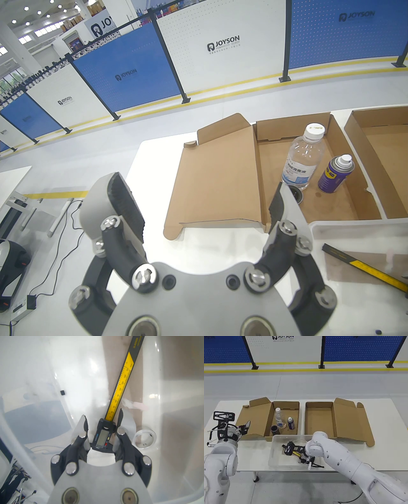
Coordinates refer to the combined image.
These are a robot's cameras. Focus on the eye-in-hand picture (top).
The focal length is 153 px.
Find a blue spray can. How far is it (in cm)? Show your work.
Pixel: (334, 173)
Edge pixels: (327, 166), (344, 180)
Apparent size = √((344 - 327)² + (180 - 166)²) = 22 px
Actual size ≈ 4.4 cm
Distance = focal length × actual size / apparent size = 153 × 4.4 / 22 = 30.6 cm
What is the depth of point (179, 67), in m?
2.131
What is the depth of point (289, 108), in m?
1.701
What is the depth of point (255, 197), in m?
0.348
